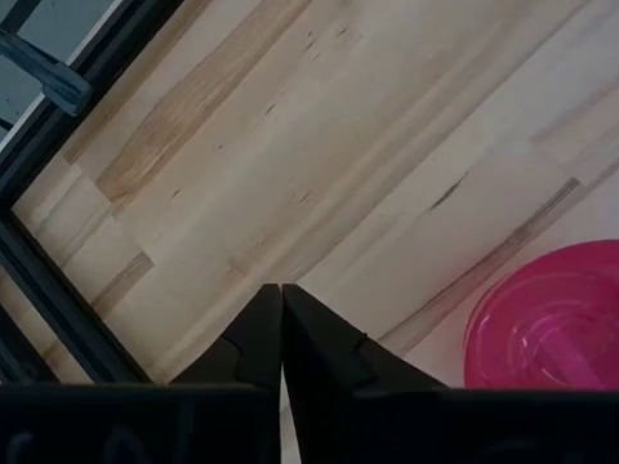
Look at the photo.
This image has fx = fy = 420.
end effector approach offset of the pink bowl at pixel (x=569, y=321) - 90 millimetres.
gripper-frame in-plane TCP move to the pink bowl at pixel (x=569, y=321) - 155 millimetres to the right, 59 millimetres down.
